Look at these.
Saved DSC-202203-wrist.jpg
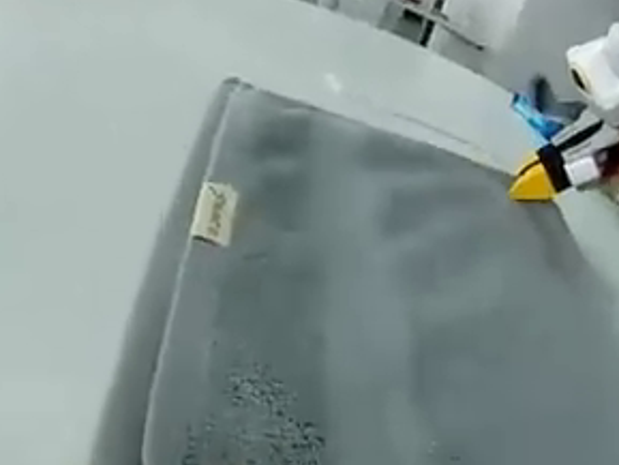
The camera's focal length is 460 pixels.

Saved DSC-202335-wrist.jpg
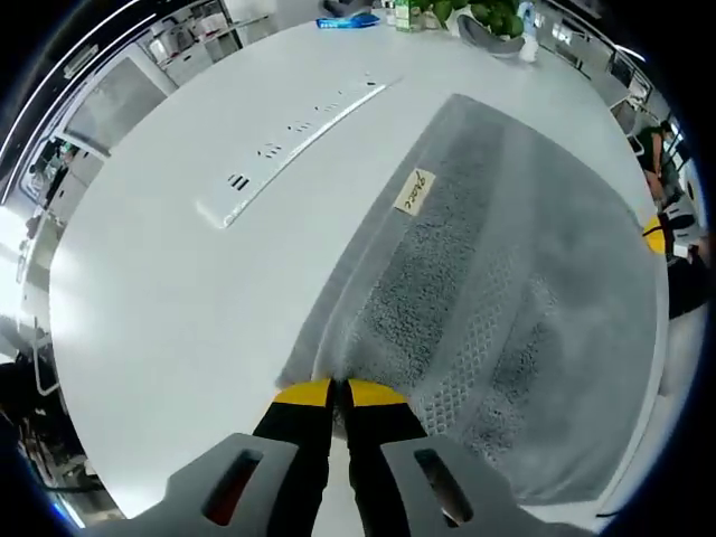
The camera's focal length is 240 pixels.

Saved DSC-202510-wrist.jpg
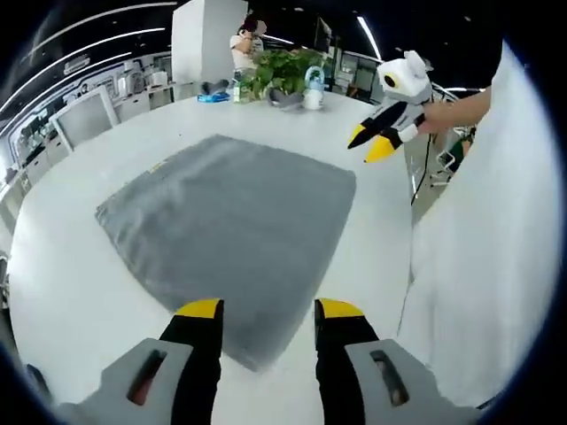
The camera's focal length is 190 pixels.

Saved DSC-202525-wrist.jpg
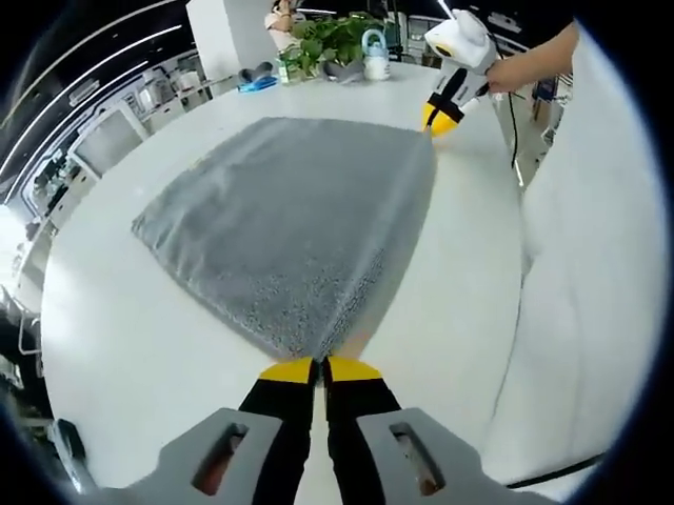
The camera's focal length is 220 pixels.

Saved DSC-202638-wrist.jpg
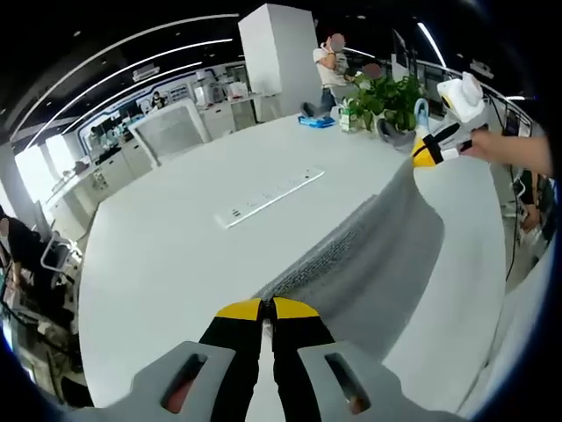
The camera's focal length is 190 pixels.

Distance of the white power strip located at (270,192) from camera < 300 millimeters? No
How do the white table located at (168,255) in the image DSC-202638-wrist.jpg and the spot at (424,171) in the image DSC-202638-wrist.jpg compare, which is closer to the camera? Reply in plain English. That would be the white table located at (168,255) in the image DSC-202638-wrist.jpg.
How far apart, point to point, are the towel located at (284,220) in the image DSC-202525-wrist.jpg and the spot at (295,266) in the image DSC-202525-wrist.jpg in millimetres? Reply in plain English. About 52 millimeters.
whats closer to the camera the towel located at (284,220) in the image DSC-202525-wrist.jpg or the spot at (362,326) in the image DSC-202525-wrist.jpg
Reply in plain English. It's the spot at (362,326) in the image DSC-202525-wrist.jpg.
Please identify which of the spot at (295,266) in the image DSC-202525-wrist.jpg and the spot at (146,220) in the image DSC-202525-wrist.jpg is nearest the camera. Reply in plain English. I'd say the spot at (295,266) in the image DSC-202525-wrist.jpg.
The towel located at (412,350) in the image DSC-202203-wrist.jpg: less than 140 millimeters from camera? No
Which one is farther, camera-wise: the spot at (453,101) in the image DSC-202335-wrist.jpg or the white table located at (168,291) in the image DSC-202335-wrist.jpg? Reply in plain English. The spot at (453,101) in the image DSC-202335-wrist.jpg is farther.
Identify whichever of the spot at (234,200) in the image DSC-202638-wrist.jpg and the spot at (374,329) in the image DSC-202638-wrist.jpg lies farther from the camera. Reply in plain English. The spot at (234,200) in the image DSC-202638-wrist.jpg, by depth.
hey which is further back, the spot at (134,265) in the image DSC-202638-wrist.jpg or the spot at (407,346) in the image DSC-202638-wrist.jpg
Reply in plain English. The spot at (134,265) in the image DSC-202638-wrist.jpg is more distant.
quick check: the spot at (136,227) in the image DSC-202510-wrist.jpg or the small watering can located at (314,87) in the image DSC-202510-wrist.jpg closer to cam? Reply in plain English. The spot at (136,227) in the image DSC-202510-wrist.jpg is closer.
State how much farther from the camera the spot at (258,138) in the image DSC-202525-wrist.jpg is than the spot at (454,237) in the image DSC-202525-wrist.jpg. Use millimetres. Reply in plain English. 146 millimeters.
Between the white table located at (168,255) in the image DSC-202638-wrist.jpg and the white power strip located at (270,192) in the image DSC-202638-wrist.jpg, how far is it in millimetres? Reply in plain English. That's roughly 265 millimeters.
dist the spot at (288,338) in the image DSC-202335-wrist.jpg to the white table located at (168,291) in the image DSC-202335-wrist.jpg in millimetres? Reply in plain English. My estimate is 120 millimeters.
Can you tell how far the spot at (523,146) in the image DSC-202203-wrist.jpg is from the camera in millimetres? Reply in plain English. About 681 millimeters from the camera.
